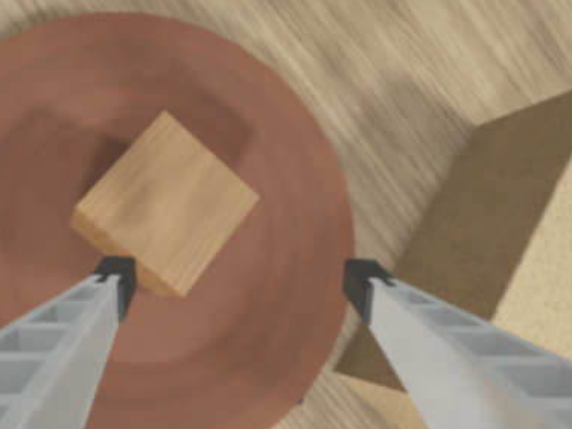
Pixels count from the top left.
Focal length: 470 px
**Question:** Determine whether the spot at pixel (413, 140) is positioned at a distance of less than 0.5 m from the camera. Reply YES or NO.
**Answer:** YES.

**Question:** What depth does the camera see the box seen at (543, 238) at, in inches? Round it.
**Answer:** 9 in or so.

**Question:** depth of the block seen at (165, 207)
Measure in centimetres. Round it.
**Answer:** Around 17 cm.

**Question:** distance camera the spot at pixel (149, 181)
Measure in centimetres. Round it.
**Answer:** I'd estimate 17 cm.

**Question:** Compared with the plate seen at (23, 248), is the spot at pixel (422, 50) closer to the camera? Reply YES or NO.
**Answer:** NO.

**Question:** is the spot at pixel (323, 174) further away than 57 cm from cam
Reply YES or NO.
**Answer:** NO.

